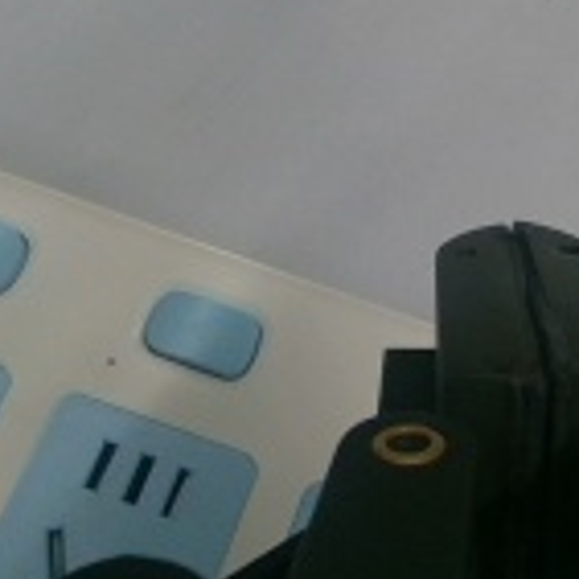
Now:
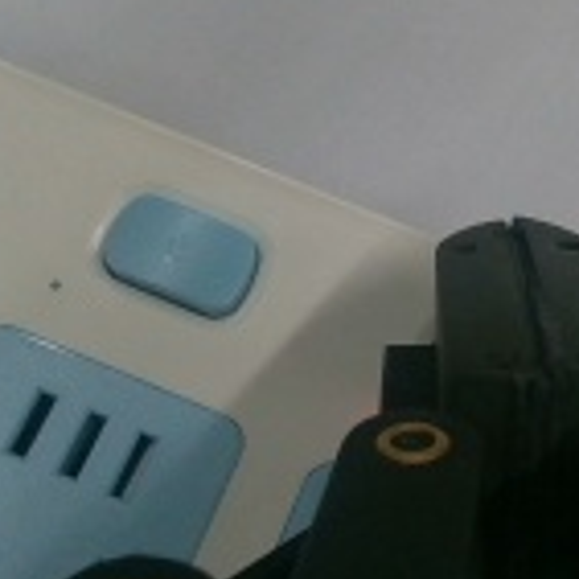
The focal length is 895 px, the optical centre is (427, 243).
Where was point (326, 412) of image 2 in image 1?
[315, 450]
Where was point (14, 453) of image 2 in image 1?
[89, 488]
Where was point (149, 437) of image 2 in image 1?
[187, 471]
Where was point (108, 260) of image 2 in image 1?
[149, 341]
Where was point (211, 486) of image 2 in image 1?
[234, 505]
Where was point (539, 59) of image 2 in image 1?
[474, 153]
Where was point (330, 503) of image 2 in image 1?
on the gripper
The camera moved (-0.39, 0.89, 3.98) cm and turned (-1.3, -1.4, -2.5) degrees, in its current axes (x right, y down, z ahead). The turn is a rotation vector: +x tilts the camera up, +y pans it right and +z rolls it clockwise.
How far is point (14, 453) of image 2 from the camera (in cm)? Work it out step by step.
Match in image 1: (89, 488)
Lens distortion: small
Without the rotation = (89, 488) rotated by (1.3, 1.4, 2.5) degrees = (106, 450)
Shift in x = 106 - 14 = 92 px
Pixels from centre = 106 - 427 = -321 px
Depth = (focal length * move right - pixels from centre * move ahead) / shift = (895 * (-0.39) - (-321) * 3.98) / 92 = (-349.05 - (-1277.58)) / 92 = 928.53 / 92 = 10.1 cm
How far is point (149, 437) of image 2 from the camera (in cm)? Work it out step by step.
Match in image 1: (187, 471)
Lens distortion: small
Without the rotation = (187, 471) rotated by (1.3, 1.4, 2.5) degrees = (202, 438)
Shift in x = 202 - 149 = 53 px
Pixels from centre = 202 - 427 = -225 px
Depth = (focal length * move right - pixels from centre * move ahead) / shift = (895 * (-0.39) - (-225) * 3.98) / 53 = (-349.05 - (-895.5)) / 53 = 546.45 / 53 = 10.3 cm
